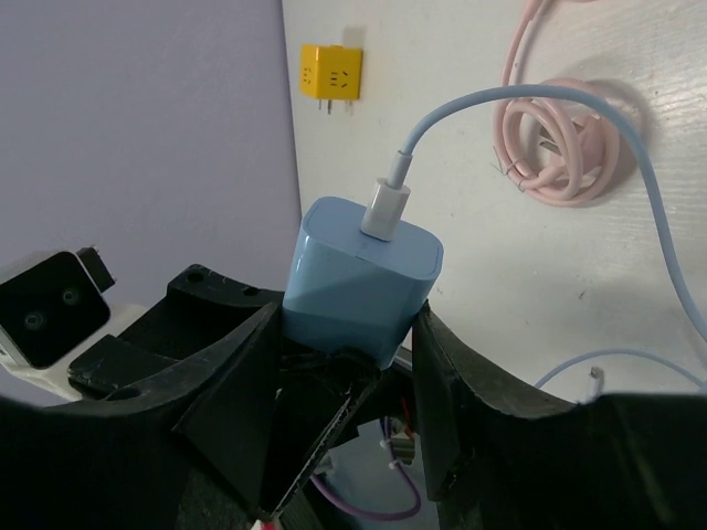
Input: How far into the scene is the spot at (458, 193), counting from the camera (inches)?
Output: 16.1
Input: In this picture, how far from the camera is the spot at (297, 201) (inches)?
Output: 31.0
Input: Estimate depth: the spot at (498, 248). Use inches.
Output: 14.7
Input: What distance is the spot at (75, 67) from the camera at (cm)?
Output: 61.1
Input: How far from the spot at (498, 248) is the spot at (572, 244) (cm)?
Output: 7.2
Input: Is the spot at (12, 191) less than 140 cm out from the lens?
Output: yep
